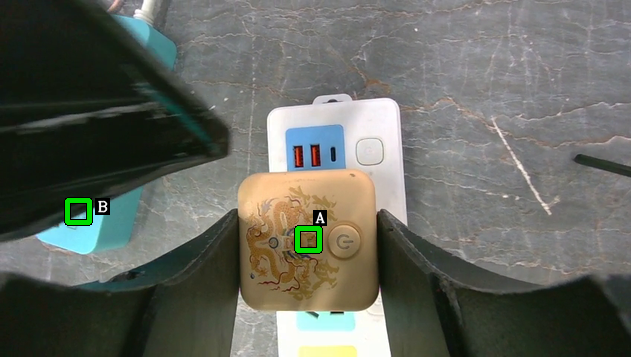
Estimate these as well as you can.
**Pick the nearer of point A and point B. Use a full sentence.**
In this photo, of point A and point B, the one closer to the camera is point B.

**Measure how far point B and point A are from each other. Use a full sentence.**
In the real scene, point B and point A are separated by 0.074 m, point to point.

